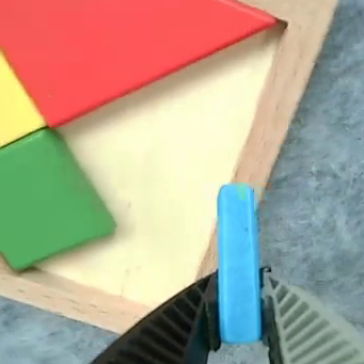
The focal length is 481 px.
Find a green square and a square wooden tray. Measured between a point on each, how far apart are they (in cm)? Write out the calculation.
Green square: at (30, 197), depth ≈ 14.2 cm
Square wooden tray: at (283, 94), depth ≈ 13.0 cm
Difference across the image ≈ 7.9 cm
Depth difference = 14.2 − 13.0 = 1.2 cm
Distance = √(difference across the image² + depth difference²) = √(7.9² + 1.2²) = 8.0 cm
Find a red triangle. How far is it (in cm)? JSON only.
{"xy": [105, 30], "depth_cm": 12.4}
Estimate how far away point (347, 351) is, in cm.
9.4
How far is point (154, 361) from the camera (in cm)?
9.5
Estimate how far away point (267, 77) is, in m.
0.132
